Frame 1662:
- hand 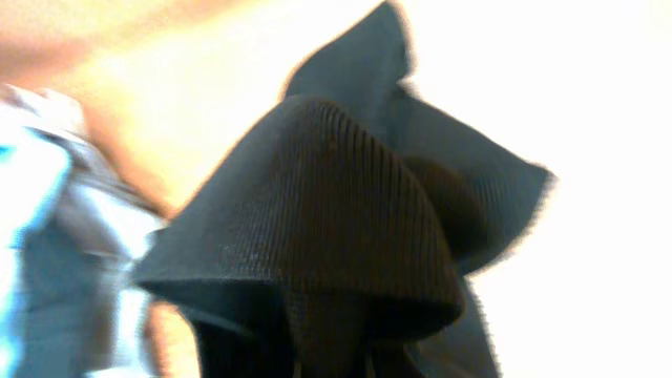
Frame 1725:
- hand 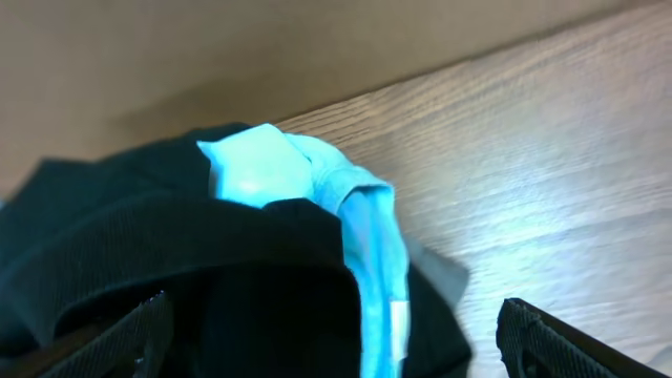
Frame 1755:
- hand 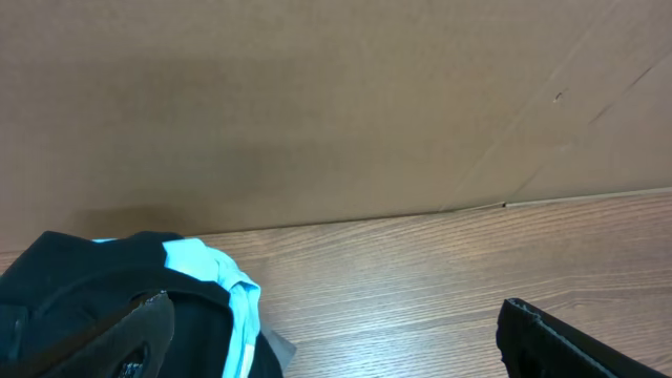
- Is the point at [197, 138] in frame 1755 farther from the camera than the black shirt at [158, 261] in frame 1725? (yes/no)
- yes
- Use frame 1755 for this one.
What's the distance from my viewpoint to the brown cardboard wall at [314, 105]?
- 12.5 in
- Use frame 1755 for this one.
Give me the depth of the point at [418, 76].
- 12.1 in
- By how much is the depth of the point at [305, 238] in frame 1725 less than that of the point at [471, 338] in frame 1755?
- 13.3 in
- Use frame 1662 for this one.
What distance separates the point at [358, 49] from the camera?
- 10.1 in
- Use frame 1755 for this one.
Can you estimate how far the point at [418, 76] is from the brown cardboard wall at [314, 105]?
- 3.9 in
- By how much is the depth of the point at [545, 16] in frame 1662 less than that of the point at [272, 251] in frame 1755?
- 10.6 in
